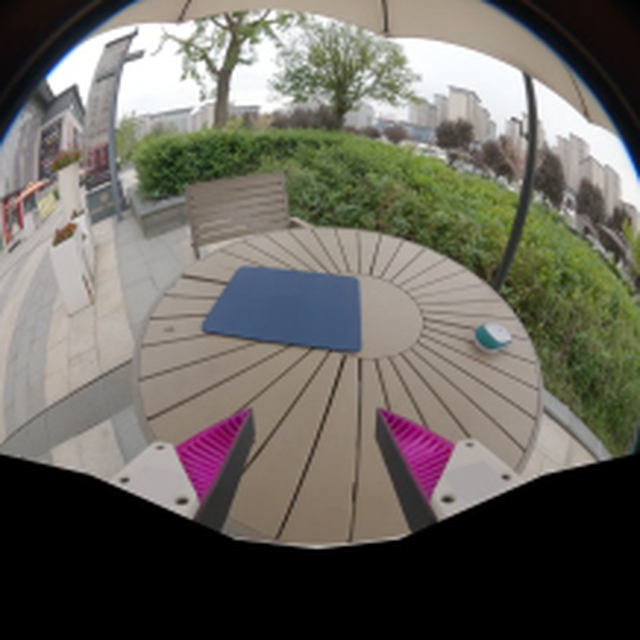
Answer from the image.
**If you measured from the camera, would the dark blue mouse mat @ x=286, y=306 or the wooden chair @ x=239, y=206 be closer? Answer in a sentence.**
I'd say the dark blue mouse mat.

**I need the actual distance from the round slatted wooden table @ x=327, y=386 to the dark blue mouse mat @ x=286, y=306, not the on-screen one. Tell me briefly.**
Approximately 17.2 cm.

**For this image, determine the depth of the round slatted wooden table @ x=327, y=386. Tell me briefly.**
Approximately 32.9 cm.

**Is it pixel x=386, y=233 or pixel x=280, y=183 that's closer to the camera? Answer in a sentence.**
Pixel x=280, y=183 is closest.

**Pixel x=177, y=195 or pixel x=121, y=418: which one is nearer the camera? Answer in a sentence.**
Pixel x=121, y=418 is nearer.

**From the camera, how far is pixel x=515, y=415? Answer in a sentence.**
It's 28.9 cm away.

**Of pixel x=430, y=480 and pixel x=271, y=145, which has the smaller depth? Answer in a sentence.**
Pixel x=430, y=480 is nearer.

